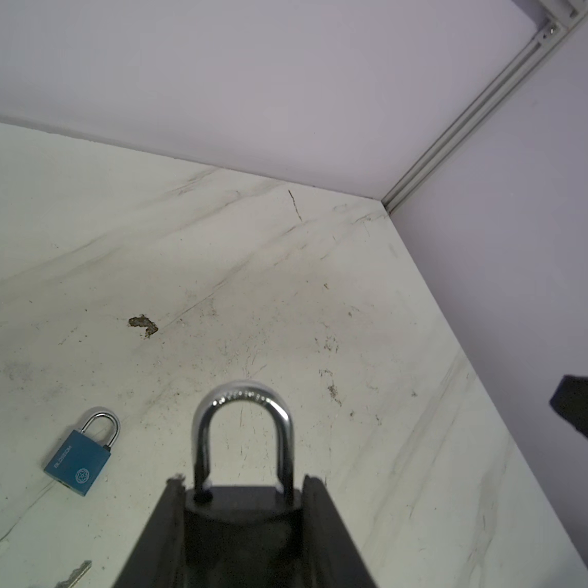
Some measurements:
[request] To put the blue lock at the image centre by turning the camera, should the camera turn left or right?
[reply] Left.
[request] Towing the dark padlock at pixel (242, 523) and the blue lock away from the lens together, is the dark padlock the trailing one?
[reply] Yes.
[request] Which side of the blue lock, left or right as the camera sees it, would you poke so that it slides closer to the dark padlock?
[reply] Left.
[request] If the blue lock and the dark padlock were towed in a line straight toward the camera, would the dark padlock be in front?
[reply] Yes.
